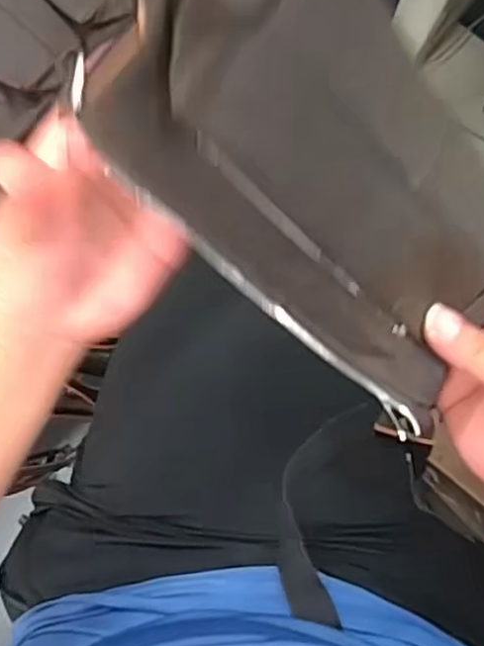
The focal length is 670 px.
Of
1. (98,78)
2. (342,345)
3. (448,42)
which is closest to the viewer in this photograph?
(98,78)

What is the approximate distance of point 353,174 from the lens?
10.43 inches

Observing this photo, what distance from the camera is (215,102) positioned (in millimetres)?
231

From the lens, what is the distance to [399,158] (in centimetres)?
26.8

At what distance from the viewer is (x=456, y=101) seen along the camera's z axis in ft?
3.561

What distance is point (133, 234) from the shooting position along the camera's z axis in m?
0.325

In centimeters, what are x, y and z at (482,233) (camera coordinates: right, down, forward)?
(11.6, -4.3, 32.5)

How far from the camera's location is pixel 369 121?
10.08 inches

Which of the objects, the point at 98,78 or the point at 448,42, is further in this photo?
the point at 448,42

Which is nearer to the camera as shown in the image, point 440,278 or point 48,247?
point 48,247

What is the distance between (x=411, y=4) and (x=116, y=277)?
2.366ft

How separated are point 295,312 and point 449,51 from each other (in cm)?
92.3

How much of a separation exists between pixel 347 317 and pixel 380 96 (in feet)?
0.345

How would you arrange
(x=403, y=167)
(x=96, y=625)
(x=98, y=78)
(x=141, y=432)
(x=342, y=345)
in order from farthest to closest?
(x=141, y=432), (x=96, y=625), (x=342, y=345), (x=403, y=167), (x=98, y=78)

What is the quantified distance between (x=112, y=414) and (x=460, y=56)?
87.2 centimetres

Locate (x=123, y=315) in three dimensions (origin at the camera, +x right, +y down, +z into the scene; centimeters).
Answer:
(-5.9, -0.4, 33.3)

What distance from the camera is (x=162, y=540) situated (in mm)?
460

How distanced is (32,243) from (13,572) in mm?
301

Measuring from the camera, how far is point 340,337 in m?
0.321

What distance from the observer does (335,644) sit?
37.0 centimetres

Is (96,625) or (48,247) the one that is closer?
(48,247)

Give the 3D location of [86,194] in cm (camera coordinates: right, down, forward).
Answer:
(-6.8, -5.7, 29.3)

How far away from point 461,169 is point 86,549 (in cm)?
35.2
